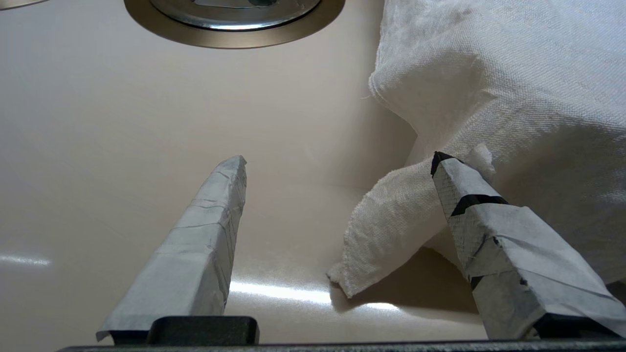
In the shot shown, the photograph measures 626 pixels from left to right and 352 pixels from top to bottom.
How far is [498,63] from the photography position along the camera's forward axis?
5.43 inches

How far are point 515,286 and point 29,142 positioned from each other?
1.201 ft

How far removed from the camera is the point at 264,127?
0.983ft

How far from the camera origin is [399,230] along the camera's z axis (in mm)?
169

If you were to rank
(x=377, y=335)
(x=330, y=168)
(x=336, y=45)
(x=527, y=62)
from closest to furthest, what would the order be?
(x=527, y=62) → (x=377, y=335) → (x=330, y=168) → (x=336, y=45)

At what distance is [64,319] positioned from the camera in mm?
197

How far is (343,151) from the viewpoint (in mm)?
288

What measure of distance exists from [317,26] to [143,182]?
0.29m

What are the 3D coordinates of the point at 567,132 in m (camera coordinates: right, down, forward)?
(0.101, -0.018, 0.124)

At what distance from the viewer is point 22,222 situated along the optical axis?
0.23 meters

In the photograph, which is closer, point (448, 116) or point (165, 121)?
point (448, 116)

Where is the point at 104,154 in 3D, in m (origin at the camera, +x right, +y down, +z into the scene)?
(-0.183, -0.020, 0.272)

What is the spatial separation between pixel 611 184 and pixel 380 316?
14.3 centimetres

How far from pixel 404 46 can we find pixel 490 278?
18.4cm

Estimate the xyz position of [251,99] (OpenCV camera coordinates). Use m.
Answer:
(-0.065, -0.080, 0.321)

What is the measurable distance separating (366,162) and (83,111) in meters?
0.27

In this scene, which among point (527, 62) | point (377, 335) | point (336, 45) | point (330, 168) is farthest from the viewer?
point (336, 45)

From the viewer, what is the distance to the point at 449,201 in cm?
10.6

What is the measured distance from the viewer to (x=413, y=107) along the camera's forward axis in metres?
0.19

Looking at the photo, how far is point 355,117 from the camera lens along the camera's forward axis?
1.033ft

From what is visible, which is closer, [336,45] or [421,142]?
[421,142]

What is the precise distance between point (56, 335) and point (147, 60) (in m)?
0.28

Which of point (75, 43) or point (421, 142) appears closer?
point (421, 142)
